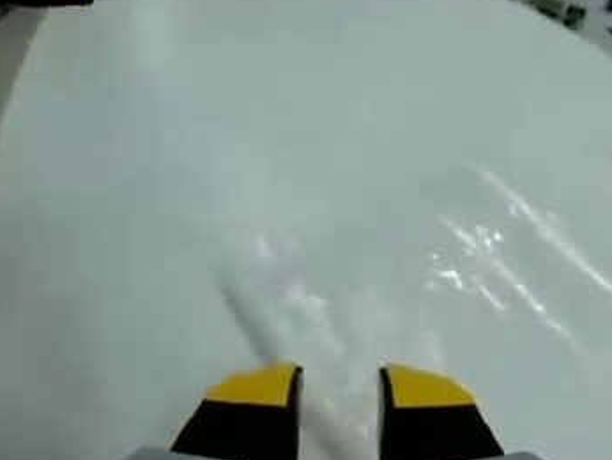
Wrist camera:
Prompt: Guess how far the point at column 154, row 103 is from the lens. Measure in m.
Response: 0.303 meters

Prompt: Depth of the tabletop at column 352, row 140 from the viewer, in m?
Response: 0.281 meters

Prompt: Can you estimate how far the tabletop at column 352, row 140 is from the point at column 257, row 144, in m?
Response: 0.073 meters

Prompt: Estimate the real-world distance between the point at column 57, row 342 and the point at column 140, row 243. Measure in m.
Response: 0.077 meters

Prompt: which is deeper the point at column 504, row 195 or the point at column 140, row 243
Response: the point at column 504, row 195

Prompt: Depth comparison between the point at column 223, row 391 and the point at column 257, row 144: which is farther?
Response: the point at column 257, row 144

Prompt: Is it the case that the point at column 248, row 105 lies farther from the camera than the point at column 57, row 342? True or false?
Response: true

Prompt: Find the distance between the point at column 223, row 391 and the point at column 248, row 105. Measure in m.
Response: 0.263 meters

